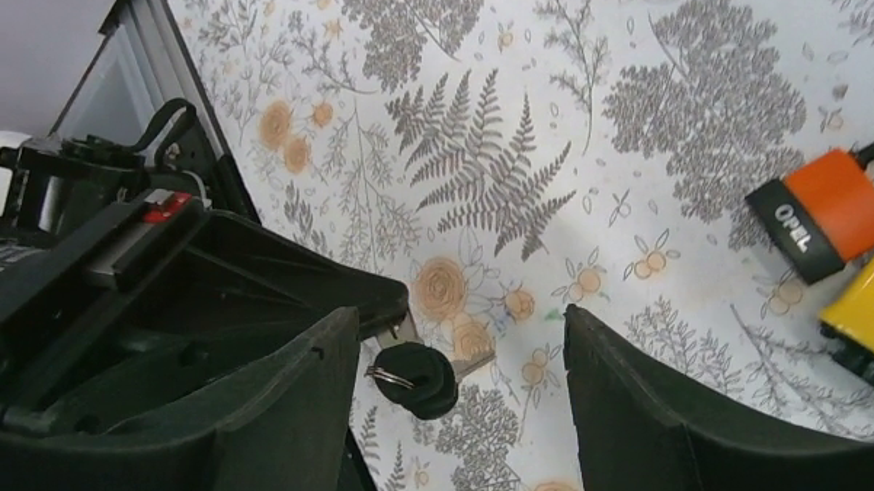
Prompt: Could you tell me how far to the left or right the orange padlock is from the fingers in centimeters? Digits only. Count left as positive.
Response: -14.5

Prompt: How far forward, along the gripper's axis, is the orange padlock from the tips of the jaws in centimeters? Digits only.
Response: 7.6

